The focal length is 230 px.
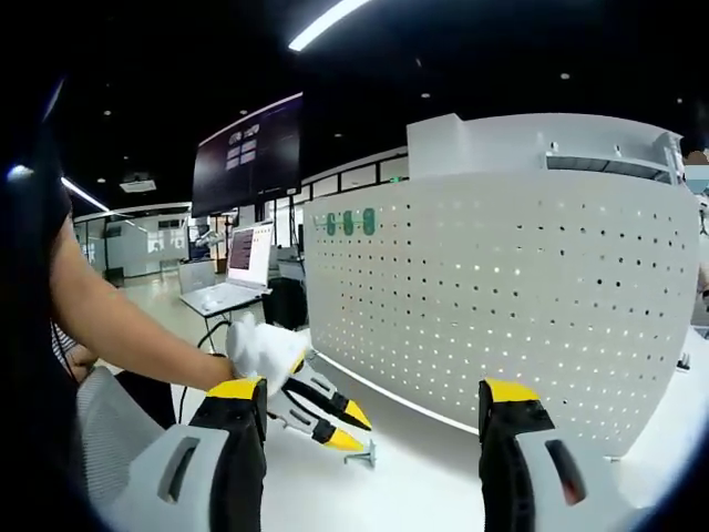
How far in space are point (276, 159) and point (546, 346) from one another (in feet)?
2.50

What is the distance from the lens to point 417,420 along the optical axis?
32.6cm

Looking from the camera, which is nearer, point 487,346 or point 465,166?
point 487,346

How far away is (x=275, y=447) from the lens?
257mm

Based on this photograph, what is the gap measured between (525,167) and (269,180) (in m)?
2.56

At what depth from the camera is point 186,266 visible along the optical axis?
10.294ft

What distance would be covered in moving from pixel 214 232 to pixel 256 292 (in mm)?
4236

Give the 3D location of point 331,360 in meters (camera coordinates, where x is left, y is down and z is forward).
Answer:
(0.087, 0.211, 0.531)

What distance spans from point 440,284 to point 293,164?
1.756 ft

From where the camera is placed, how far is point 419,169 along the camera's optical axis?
2.80m

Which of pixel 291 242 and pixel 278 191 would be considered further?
pixel 291 242

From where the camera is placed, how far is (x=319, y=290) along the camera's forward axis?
0.51 m

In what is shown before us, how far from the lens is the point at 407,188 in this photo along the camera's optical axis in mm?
316

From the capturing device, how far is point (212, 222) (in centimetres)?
405.3

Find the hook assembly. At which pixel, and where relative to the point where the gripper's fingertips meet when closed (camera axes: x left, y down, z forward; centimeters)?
(366,457), offset (1.4, 20.0, 12.4)

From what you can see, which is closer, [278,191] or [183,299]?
[278,191]

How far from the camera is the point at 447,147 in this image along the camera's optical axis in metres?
2.52

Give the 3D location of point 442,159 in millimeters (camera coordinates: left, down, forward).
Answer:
(-934, -1428, 2589)
